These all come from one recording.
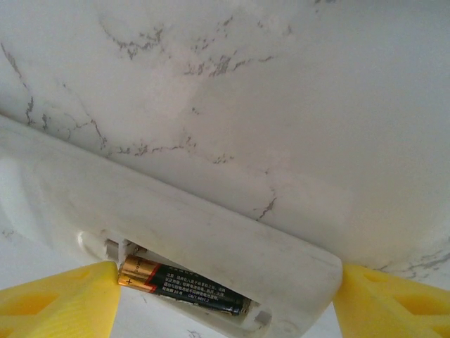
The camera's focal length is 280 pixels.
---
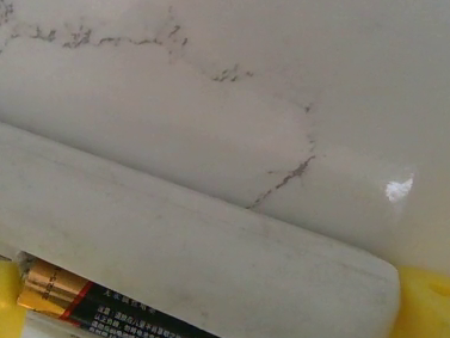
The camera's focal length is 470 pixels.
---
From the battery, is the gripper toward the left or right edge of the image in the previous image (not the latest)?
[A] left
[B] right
[B] right
